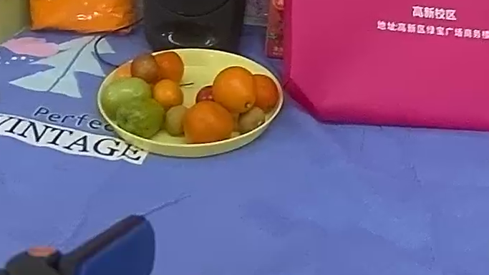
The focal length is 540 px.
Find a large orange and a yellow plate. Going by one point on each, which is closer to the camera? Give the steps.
Large orange: pixel (234, 89), depth ~ 47.3 cm
Yellow plate: pixel (202, 63), depth ~ 59.1 cm
Depths: 47.3 < 59.1
Answer: large orange
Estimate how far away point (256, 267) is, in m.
0.345
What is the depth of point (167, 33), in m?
0.623
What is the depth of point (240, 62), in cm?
58.7
